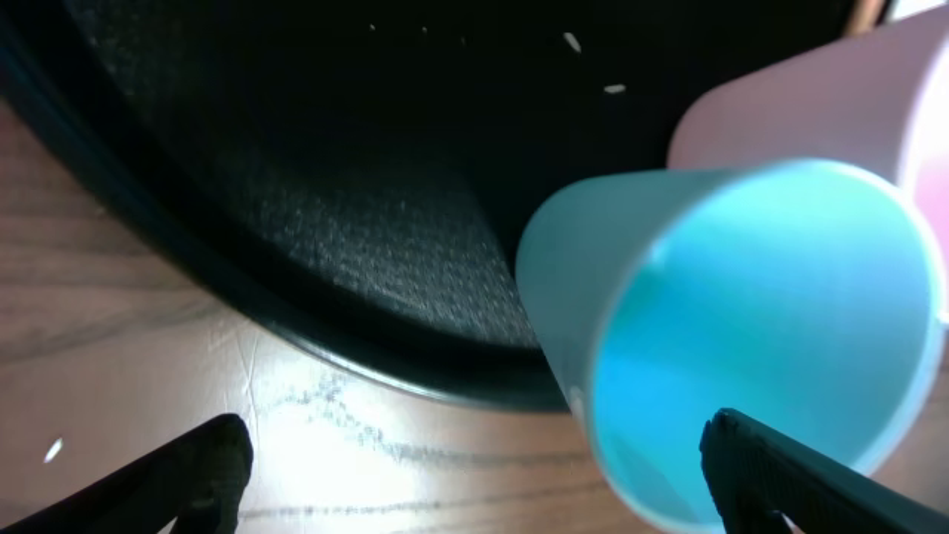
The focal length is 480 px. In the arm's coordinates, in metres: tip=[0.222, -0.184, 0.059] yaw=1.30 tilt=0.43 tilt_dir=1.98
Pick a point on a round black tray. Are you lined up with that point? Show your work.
Round black tray: at (331, 143)
Where the gripper would land: (414, 346)
Error right in the image: about -0.021 m
Error up in the image: about 0.060 m
Image right, in the arm's axes = (cos(yaw), sin(yaw)) = (cos(1.30), sin(1.30)) = (0.267, 0.964)
Image up, in the arm's axes = (-sin(yaw), cos(yaw)) = (-0.964, 0.267)
Move = error right * image right + error up * image up = -0.021 * (0.267, 0.964) + 0.060 * (-0.964, 0.267) = (-0.063, -0.004) m
Goal = tip + move = (0.222, -0.184) + (-0.063, -0.004) = (0.159, -0.188) m
Length of the move = sqrt((-0.063)^2 + (-0.004)^2) = 0.063 m
Lined up (within 0.02 m)? 0.063 >= 0.02, so no
